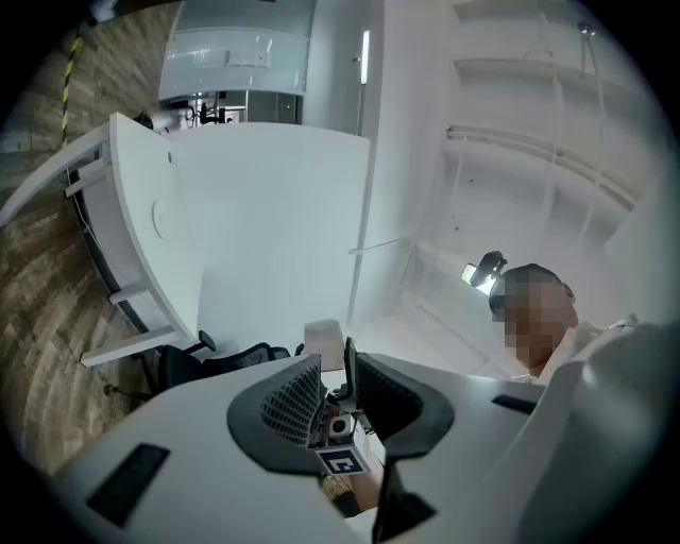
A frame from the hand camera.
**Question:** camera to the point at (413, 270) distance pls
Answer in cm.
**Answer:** Around 259.6 cm

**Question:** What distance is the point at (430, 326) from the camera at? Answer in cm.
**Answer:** Around 248.0 cm

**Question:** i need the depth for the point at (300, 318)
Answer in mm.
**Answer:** Around 1831 mm

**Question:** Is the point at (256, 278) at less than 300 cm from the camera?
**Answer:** Yes

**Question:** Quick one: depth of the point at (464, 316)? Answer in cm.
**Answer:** Around 204.9 cm

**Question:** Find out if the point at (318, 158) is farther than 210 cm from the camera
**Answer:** No

